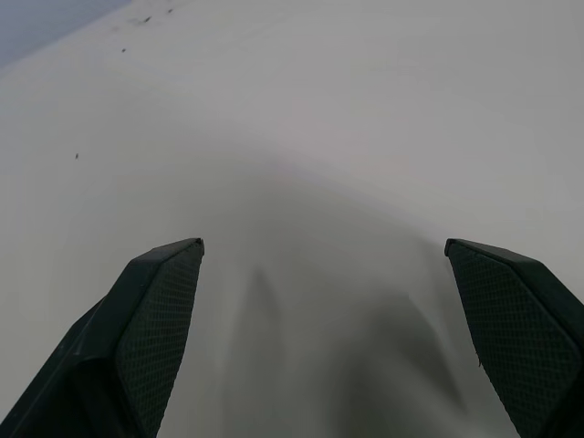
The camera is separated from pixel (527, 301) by 6.7 centimeters.
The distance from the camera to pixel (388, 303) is 10.1 centimeters.
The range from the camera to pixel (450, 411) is 8.7 centimeters.
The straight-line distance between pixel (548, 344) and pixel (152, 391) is 7.1 centimeters.
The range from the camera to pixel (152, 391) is 6.7 centimeters.
